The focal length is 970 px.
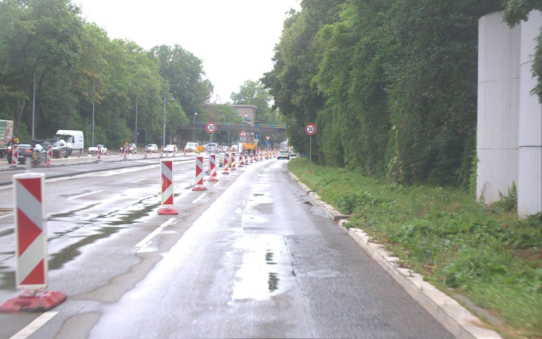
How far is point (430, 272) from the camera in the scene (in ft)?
35.8

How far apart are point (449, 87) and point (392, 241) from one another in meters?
16.0

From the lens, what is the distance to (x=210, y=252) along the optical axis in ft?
48.1

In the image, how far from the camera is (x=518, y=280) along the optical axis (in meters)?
9.68

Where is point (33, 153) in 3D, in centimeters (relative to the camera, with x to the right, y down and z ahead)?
(-1473, -79, 6037)

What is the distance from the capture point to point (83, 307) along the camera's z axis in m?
9.26

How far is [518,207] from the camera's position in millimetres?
18895

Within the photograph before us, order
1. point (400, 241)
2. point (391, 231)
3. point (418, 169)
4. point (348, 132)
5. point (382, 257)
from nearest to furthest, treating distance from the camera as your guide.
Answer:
point (382, 257)
point (400, 241)
point (391, 231)
point (418, 169)
point (348, 132)

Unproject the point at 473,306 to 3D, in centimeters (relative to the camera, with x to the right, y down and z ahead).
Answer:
(189, 129, 898)

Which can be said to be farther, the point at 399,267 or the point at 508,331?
the point at 399,267

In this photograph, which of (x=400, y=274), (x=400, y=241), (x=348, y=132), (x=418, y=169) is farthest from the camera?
(x=348, y=132)

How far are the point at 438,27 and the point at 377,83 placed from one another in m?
7.12

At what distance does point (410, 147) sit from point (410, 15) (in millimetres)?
4540

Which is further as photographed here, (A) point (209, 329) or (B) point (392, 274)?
(B) point (392, 274)

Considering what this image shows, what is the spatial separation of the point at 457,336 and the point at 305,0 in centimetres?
5745

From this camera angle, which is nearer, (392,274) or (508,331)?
(508,331)

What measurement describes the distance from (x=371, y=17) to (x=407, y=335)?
3055 centimetres

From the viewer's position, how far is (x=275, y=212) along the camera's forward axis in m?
23.4

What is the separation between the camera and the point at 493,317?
8539 millimetres

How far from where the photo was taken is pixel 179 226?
18.7m

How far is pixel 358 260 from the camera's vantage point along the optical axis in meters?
13.7

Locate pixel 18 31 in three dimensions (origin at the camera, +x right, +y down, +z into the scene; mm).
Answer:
(-20504, -10955, 79098)

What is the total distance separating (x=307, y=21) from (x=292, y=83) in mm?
11571
